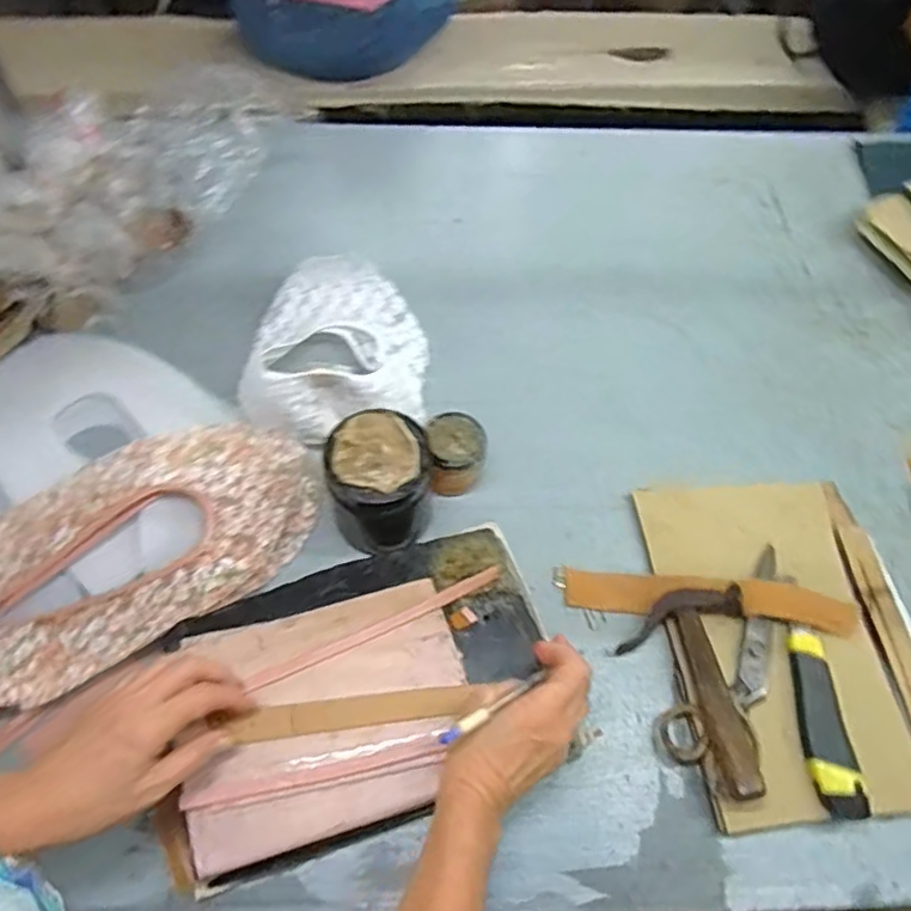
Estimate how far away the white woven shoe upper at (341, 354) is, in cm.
70.9
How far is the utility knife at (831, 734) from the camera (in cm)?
57.2
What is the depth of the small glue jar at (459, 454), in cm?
66.8
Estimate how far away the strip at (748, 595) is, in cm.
62.3
